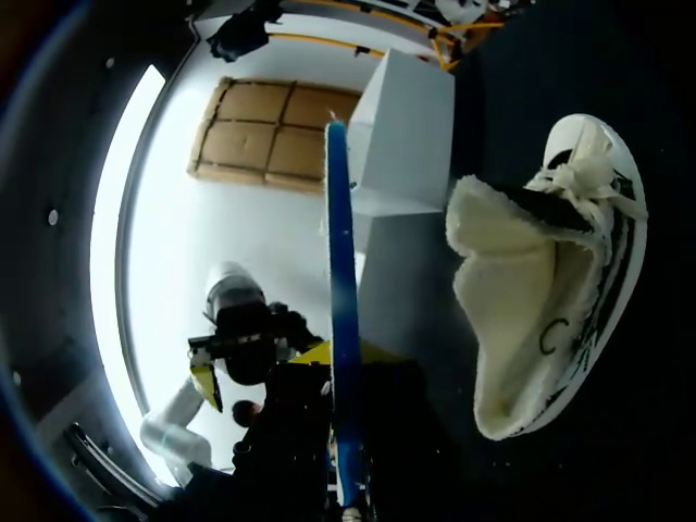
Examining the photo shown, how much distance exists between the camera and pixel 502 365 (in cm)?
13.7

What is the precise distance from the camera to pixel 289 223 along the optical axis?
1485 mm

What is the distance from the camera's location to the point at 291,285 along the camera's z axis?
153.5 centimetres

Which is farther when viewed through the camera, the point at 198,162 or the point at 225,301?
the point at 198,162

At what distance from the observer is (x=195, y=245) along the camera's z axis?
137.5 centimetres

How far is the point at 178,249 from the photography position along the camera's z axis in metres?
1.349

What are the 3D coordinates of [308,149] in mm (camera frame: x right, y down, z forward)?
(-255, -690, 1336)

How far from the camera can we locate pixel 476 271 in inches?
5.24

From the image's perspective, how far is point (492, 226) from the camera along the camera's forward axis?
11.2 centimetres

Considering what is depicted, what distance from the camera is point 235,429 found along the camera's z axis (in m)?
1.370

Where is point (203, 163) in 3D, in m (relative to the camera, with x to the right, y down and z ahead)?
(-0.977, -0.638, 1.239)

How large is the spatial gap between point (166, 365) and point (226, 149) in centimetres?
182.7

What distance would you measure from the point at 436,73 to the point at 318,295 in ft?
4.830

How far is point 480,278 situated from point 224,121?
1.745m

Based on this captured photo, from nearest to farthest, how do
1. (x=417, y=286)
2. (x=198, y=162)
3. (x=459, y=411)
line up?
(x=459, y=411), (x=417, y=286), (x=198, y=162)

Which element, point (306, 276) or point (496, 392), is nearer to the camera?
point (496, 392)

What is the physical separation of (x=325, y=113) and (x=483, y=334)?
1587mm

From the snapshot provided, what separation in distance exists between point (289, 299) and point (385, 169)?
1383mm

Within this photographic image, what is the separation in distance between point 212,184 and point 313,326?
126.9 centimetres

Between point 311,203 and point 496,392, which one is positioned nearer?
point 496,392

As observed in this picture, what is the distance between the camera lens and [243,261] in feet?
4.770

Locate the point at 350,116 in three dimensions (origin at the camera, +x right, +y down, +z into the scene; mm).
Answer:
(15, -949, 1343)

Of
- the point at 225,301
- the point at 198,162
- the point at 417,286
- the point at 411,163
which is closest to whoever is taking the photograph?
the point at 225,301
